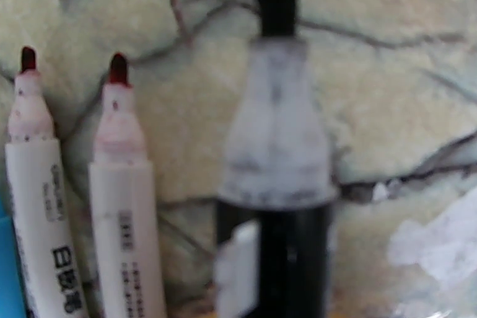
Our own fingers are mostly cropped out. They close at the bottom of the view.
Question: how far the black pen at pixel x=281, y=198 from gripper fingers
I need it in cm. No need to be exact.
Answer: The black pen at pixel x=281, y=198 is located 6 centimetres from the end effector's fingertips.

